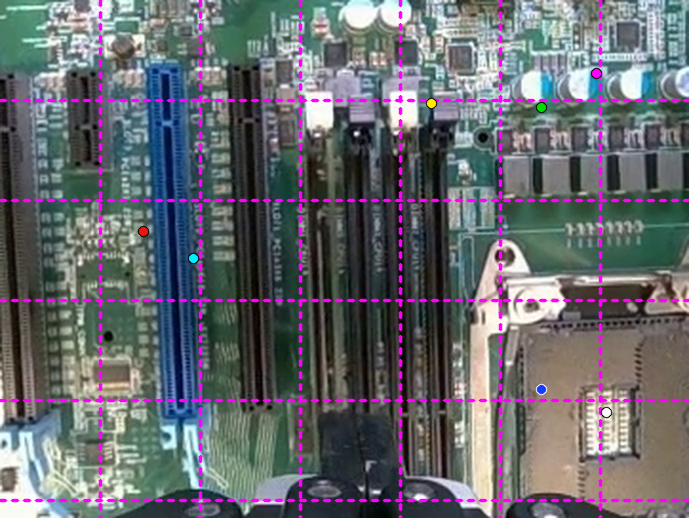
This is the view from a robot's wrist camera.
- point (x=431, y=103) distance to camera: 189 mm
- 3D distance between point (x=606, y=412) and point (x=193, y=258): 122 mm
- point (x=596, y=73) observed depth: 207 mm
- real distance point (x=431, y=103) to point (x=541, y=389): 84 mm
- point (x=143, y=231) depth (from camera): 199 mm
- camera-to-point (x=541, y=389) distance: 211 mm
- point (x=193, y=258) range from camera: 198 mm
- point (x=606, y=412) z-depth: 214 mm
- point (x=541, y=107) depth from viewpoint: 206 mm
